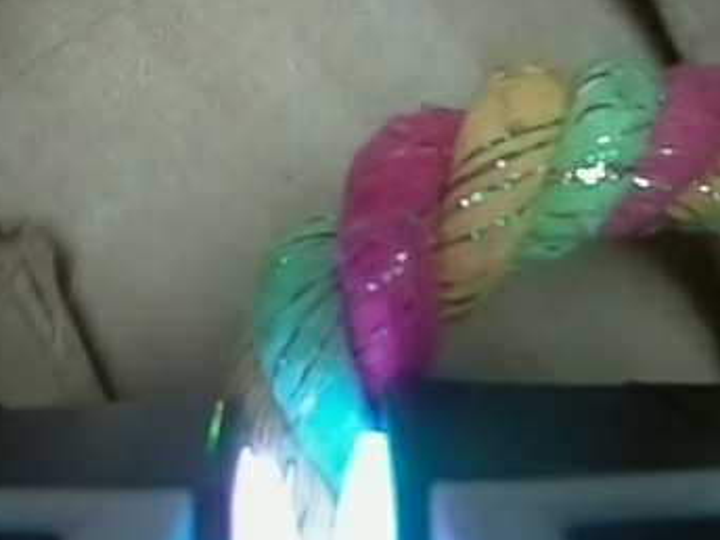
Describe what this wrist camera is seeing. A thick twisted rope in pink, green and yellow, with shiny threads running through it, curves across a dull beige surface. Dark parts and bright bluish-white glare fill the bottom of the view, and a brownish object with a creased look sits at the left edge.
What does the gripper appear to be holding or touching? The end of a twisted rope
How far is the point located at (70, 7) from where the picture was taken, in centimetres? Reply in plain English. The distance from the camera to the point located at (70, 7) is 9.1 centimetres.
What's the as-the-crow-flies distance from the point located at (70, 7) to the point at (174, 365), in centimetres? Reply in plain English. The vector from the point located at (70, 7) to the point at (174, 365) has a length of 5.4 centimetres.
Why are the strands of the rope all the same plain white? They aren't all white; the strands are different colors, including pink, green and yellow.
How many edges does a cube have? Twelve
